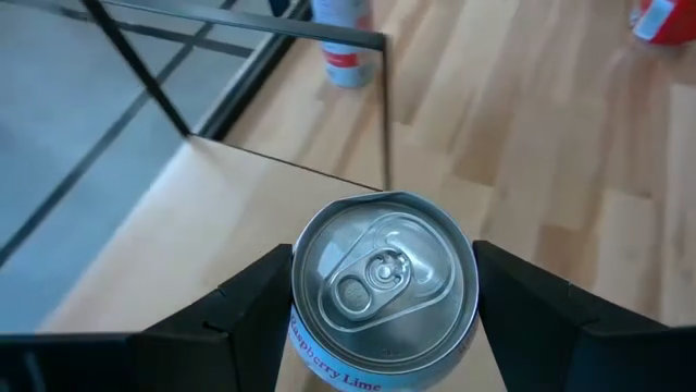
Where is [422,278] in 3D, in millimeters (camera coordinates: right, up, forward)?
(20, -22, 100)

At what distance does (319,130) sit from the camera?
37.2cm

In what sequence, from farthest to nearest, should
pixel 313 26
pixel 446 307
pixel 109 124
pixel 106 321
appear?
pixel 109 124, pixel 106 321, pixel 313 26, pixel 446 307

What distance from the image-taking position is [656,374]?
1.87 inches

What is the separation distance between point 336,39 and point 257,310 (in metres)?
0.13

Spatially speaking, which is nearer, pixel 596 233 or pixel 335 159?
pixel 596 233

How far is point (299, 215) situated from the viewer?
27.2cm

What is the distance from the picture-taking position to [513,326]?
0.263 ft

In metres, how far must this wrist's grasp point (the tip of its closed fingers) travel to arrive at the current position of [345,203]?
0.02

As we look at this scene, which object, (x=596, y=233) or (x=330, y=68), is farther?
(x=330, y=68)

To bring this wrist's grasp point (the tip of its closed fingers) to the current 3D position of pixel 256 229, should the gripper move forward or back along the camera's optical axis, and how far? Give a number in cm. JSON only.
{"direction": "forward", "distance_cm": 16.2}

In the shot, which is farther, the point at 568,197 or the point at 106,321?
the point at 568,197

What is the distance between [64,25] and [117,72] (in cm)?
76.3

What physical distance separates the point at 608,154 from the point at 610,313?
0.32 m

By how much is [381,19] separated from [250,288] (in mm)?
455

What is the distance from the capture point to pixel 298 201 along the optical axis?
278 millimetres

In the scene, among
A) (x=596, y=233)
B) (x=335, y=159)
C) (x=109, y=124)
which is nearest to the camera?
(x=596, y=233)

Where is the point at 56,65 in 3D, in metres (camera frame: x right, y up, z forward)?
(-1.693, 0.766, 2.004)

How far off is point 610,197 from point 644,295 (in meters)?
0.08

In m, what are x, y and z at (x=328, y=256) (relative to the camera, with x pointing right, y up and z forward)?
(-0.006, -0.017, 0.103)

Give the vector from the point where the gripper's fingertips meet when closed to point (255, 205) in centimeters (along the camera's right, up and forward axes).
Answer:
(-8.6, 1.4, 17.3)

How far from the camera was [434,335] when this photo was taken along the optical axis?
94mm

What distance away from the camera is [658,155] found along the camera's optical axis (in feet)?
1.01

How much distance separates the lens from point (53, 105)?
1.82 meters

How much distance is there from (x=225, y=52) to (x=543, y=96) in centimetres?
174.8

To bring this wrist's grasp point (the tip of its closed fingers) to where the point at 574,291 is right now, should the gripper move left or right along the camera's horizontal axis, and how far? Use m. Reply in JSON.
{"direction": "right", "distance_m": 0.036}

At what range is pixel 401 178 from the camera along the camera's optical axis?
330 mm
